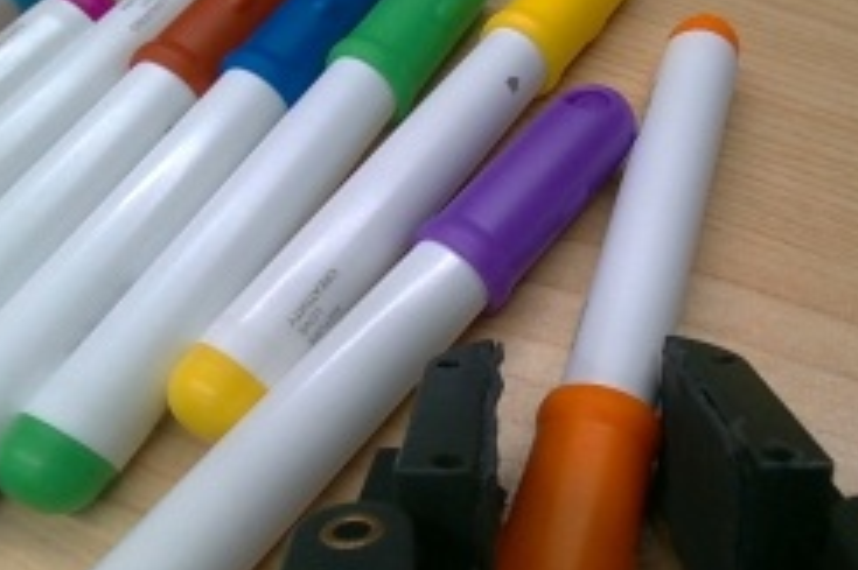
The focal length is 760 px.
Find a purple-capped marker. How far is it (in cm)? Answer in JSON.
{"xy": [215, 522], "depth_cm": 9.6}
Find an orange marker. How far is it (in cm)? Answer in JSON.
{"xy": [565, 543], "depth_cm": 7.7}
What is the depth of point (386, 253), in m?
0.119
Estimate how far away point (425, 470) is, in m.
0.065
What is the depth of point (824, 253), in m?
0.131
